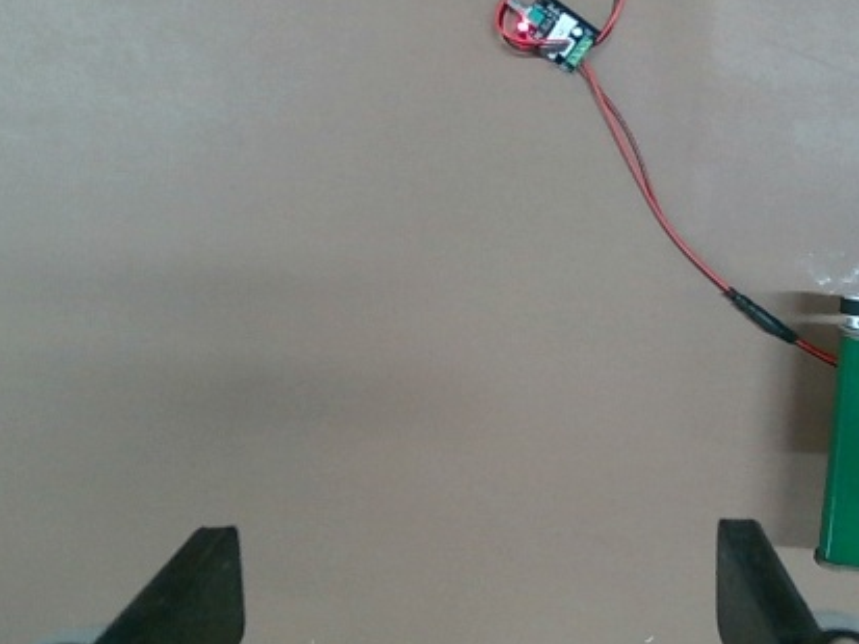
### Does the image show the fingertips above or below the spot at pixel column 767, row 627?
above

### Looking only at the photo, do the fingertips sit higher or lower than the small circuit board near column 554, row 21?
lower

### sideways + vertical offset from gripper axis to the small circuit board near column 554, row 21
0.9 inches right and 6.9 inches up

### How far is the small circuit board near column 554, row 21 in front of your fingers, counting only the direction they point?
15.7 inches

